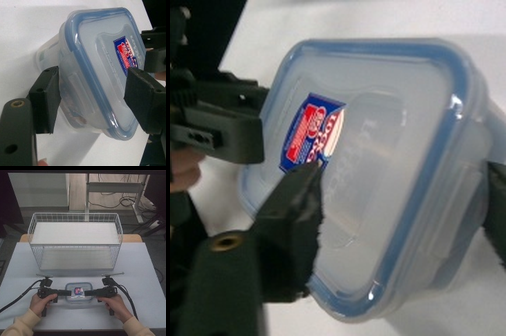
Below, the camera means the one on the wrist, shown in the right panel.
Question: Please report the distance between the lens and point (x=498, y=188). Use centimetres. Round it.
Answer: approx. 8 centimetres

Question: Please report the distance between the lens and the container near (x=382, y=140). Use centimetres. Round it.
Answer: approx. 9 centimetres

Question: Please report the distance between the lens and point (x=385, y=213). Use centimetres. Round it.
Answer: approx. 9 centimetres

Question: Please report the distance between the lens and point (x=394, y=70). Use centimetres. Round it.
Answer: approx. 10 centimetres

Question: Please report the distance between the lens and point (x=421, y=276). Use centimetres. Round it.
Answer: approx. 8 centimetres

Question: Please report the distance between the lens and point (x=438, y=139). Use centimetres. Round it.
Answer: approx. 8 centimetres

